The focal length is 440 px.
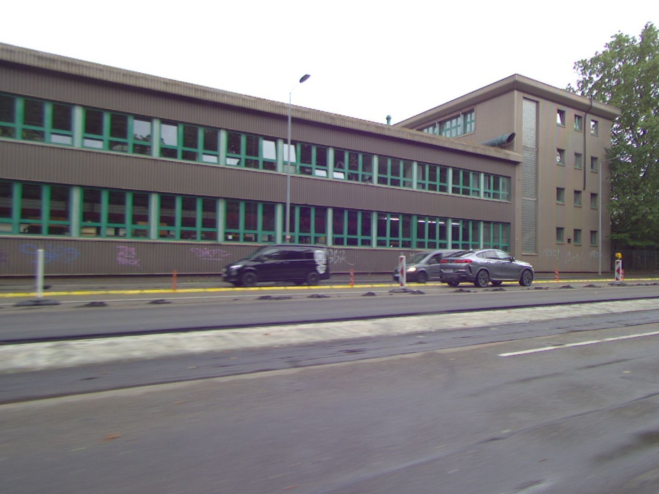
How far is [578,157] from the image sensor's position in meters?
43.4

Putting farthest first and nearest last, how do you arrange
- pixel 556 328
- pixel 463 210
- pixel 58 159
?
pixel 463 210
pixel 58 159
pixel 556 328

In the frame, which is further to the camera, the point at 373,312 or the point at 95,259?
the point at 95,259

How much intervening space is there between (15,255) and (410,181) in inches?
955

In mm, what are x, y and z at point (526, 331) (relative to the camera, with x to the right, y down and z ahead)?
(3710, 1524, 8171)

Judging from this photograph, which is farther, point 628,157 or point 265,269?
point 628,157

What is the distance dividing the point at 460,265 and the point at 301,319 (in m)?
11.3

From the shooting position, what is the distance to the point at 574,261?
42.7 m

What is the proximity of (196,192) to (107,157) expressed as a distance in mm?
4642

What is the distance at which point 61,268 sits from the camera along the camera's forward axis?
22336mm

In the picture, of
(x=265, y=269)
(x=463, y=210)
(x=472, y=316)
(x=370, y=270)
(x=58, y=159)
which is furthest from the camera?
(x=463, y=210)

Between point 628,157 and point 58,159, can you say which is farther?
point 628,157

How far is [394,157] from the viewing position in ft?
106

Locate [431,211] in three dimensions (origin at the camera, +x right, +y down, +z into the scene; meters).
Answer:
(7.92, -2.67, 33.80)

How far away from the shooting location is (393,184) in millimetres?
32255

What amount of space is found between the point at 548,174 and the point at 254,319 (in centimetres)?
3973

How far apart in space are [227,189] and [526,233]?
2741cm

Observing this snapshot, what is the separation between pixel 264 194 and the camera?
1078 inches

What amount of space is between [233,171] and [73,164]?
26.3 feet

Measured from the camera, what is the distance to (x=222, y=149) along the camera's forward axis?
26.3 meters

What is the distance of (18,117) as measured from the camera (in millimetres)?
21770

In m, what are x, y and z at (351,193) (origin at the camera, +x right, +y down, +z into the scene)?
(1.58, -3.57, 30.43)

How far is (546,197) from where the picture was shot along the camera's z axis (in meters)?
40.7
